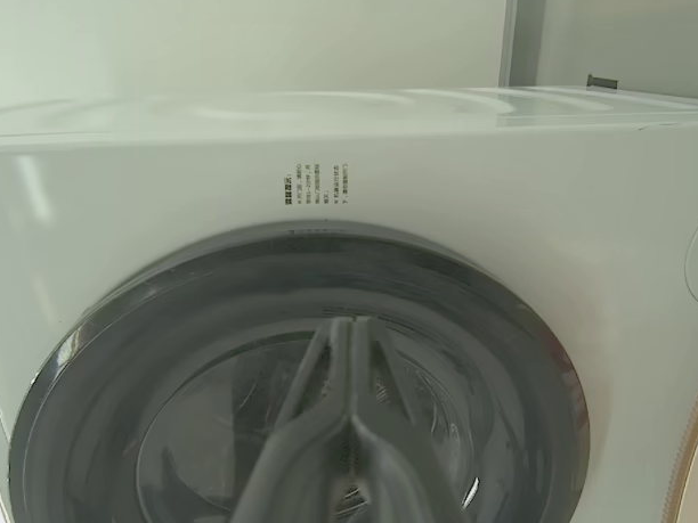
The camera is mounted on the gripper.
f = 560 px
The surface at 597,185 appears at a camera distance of 43.4 cm.
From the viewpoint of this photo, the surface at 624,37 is 78.0 cm away.
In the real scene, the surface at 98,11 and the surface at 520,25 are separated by 69.2 cm, point to point.
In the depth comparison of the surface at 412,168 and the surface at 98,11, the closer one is the surface at 412,168.
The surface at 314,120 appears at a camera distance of 47.8 cm.
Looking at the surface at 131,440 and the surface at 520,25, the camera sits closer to the surface at 131,440.
